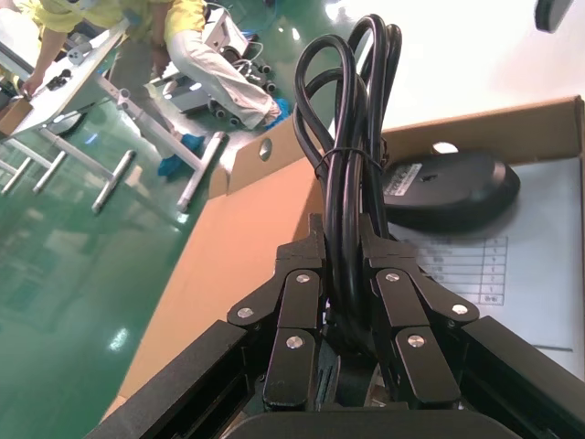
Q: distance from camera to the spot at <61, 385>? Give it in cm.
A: 173
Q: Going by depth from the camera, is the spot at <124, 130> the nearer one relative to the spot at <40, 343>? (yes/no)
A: no
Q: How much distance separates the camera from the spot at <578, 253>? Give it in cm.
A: 21
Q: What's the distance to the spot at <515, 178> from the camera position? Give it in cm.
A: 24
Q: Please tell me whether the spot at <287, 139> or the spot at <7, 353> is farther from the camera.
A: spot at <7, 353>
